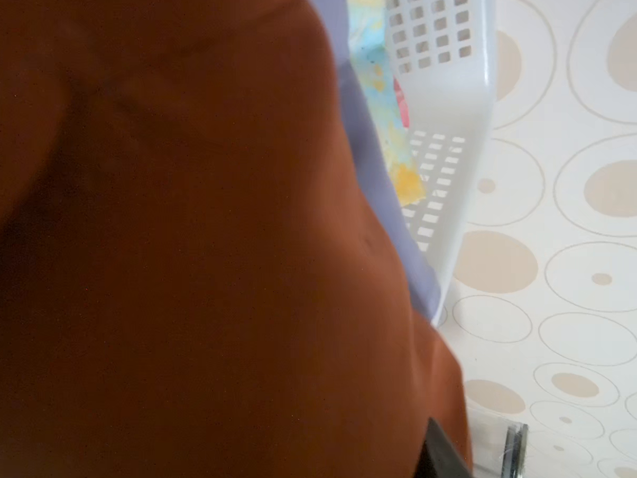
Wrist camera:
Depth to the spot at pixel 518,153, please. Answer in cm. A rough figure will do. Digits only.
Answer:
31
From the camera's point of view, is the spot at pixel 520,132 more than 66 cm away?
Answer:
no
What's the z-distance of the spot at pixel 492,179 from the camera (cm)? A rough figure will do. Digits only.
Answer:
34
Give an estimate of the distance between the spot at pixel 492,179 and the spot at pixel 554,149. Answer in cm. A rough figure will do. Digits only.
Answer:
6
